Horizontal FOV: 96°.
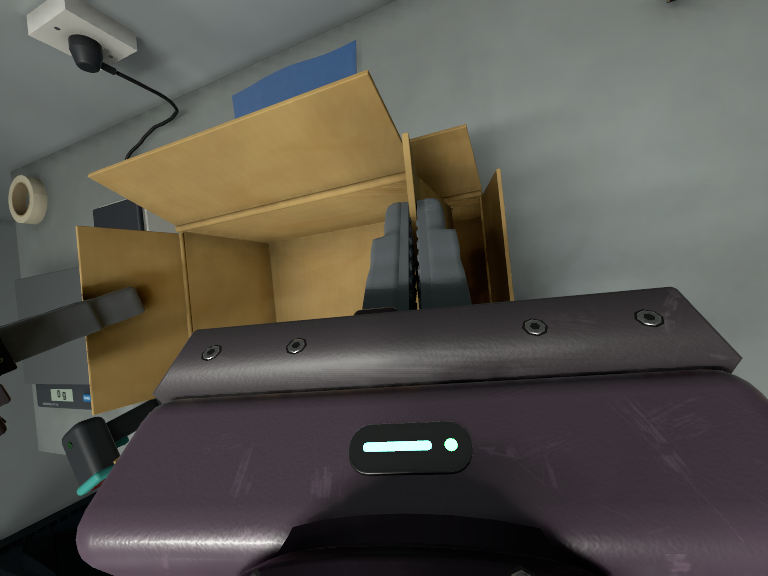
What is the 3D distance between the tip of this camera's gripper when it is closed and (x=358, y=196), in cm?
9.3

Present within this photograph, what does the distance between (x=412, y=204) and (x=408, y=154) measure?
0.070 feet

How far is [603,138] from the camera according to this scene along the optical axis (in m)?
0.40

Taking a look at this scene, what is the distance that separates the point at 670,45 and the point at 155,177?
51.3 cm

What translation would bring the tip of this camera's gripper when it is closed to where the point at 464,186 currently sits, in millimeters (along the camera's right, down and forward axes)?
(61, -64, 165)

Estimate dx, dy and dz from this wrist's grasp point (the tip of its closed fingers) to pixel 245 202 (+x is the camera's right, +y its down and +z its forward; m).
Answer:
(-0.116, -0.031, 0.092)

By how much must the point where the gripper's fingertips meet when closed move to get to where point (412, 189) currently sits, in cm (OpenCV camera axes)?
(-0.3, -1.0, -1.4)

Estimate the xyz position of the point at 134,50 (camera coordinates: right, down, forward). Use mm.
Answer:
(-358, -340, 495)

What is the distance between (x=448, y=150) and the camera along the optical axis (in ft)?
0.93

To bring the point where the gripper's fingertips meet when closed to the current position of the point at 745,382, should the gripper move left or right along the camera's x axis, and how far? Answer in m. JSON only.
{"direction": "right", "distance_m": 0.041}

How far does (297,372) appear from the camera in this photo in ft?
0.23

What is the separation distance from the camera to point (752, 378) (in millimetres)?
353

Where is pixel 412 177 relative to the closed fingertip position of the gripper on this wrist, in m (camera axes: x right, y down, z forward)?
(-0.002, -0.015, -0.014)

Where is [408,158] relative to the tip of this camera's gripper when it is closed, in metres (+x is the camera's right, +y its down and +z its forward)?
(-0.004, -0.023, -0.014)

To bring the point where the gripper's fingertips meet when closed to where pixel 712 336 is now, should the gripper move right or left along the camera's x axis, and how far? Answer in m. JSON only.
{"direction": "right", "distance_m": 0.043}

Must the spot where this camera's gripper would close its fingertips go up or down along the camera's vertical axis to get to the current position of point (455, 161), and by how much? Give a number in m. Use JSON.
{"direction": "up", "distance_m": 0.076}

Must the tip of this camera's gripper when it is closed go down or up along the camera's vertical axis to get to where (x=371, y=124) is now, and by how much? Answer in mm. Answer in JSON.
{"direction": "up", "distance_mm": 54}

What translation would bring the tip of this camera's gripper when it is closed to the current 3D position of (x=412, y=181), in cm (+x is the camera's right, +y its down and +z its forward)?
(-0.3, -1.3, -1.4)

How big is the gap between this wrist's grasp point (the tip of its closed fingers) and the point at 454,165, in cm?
16.4

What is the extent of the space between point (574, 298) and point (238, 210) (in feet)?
0.82
